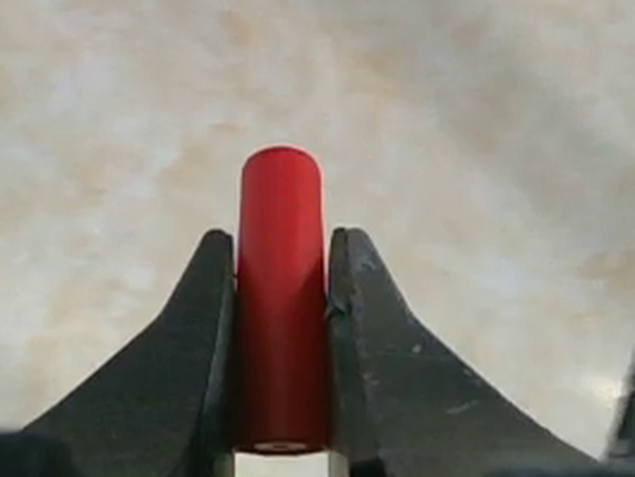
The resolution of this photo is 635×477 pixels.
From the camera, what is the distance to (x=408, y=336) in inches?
4.15

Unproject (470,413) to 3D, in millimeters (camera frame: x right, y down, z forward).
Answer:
(12, 14, 86)

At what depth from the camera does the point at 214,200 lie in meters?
0.46

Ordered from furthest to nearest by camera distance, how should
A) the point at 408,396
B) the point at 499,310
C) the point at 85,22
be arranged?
the point at 499,310, the point at 85,22, the point at 408,396

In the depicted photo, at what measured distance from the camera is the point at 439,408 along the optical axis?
87 mm

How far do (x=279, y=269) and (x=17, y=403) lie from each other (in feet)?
0.92

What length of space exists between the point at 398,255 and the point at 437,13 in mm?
151

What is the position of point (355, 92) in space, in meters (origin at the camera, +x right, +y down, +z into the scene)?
(0.019, -0.074, 0.518)

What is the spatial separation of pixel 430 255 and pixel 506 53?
146mm

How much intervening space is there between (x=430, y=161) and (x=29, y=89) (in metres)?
0.21

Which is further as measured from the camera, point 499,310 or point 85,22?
point 499,310

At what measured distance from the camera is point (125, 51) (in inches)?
17.80

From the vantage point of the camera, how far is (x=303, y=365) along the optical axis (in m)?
0.12

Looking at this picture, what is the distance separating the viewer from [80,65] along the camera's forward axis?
0.44 m

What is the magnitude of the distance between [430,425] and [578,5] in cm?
59.8

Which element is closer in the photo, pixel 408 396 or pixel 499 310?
pixel 408 396

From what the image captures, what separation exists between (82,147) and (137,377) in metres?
0.35

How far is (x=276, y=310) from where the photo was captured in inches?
4.97

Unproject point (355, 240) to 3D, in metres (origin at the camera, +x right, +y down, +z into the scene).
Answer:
(0.005, 0.000, 0.139)

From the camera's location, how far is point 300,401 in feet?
0.40

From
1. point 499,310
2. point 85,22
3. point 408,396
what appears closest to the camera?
point 408,396

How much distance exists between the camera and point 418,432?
0.269 feet
